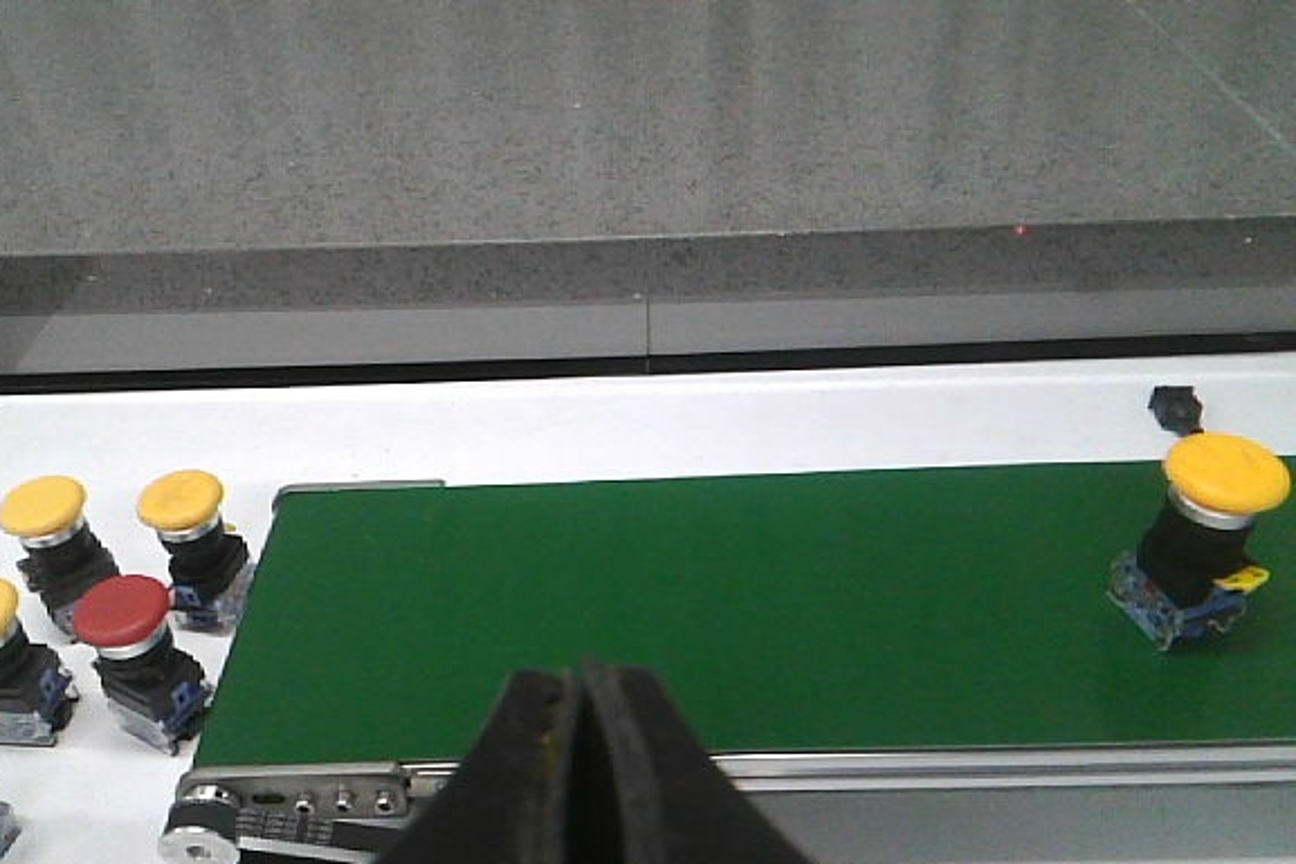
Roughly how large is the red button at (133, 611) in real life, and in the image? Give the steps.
Real size ≈ 3.7 cm
Edges: (75, 611), (167, 611)
Apparent size = 167 − 75 = 92 px
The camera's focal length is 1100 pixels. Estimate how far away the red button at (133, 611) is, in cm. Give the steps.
Distance from the camera = focal length × real size ÷ apparent size = 1100 × 3.7 ÷ 92 = 44.2 cm
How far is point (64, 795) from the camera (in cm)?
47.0
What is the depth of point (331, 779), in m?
0.389
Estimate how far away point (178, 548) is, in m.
0.504
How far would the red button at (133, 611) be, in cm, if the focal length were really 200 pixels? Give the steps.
Distance from the camera = focal length × real size ÷ apparent size = 200 × 3.7 ÷ 92 = 8.0 cm
